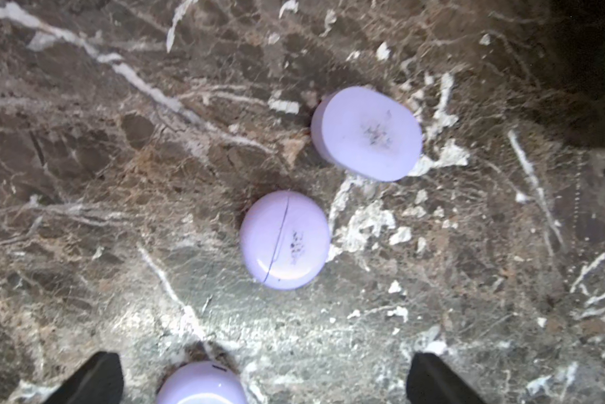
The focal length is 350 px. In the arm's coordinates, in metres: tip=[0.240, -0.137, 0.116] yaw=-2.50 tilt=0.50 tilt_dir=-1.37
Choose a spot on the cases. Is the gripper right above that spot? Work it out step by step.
Cases: at (284, 240)
Spot straight below the gripper: (221, 264)
Offset right in the image ≈ 0.030 m
Offset up in the image ≈ 0.015 m
Image right, in the arm's axes = (cos(yaw), sin(yaw)) = (cos(-2.50), sin(-2.50)) = (-0.801, -0.598)
Image up, in the arm's axes = (-sin(yaw), cos(yaw)) = (0.598, -0.801)
Move = offset right × image right + offset up × image up = 0.030 × (-0.801, -0.598) + 0.015 × (0.598, -0.801) = (-0.015, -0.030) m
New position = tip + move = (0.240, -0.137) + (-0.015, -0.030) = (0.225, -0.167) m
Distance to move = √((-0.015)² + (-0.030)²) = 0.034 m
Lined up (within 0.02 m)? 0.034 ≥ 0.02, so no
